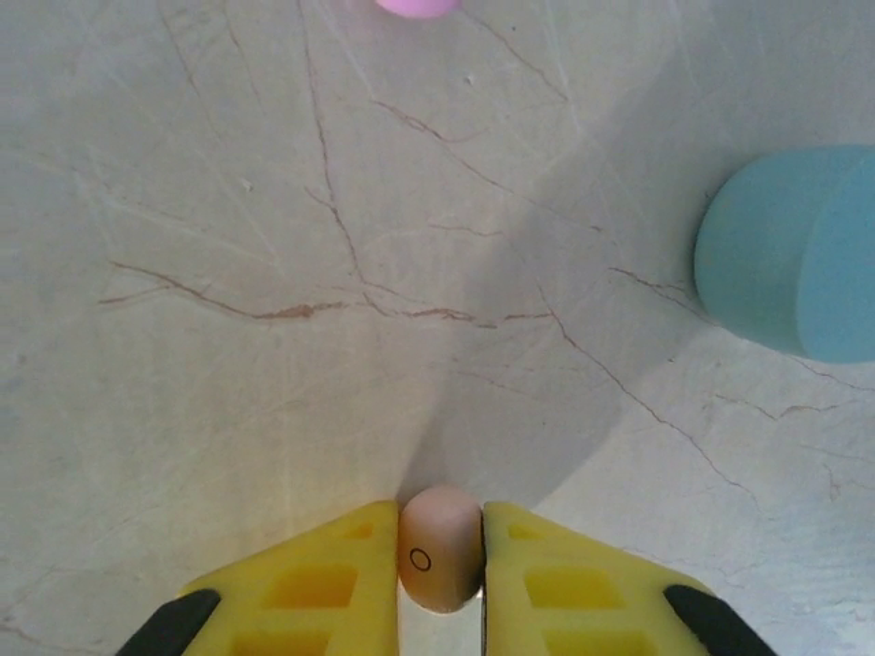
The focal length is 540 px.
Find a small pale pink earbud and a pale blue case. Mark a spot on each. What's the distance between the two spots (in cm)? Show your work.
Small pale pink earbud: at (440, 558), depth ≈ 8.5 cm
Pale blue case: at (800, 252), depth ≈ 8.8 cm
Difference in the image plane ≈ 7.7 cm
Depth difference = 8.8 - 8.5 = 0.3 cm
Distance = √(difference in the image plane² + depth difference²) = √(7.7² + 0.3²) = 7.7 cm
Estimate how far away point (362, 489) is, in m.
0.09
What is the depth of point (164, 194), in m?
0.07
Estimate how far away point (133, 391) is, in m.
0.07
